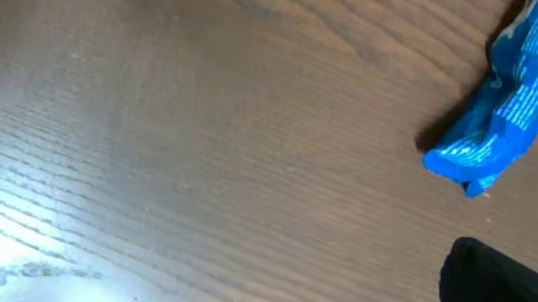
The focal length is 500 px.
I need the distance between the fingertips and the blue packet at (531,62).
28.9 cm

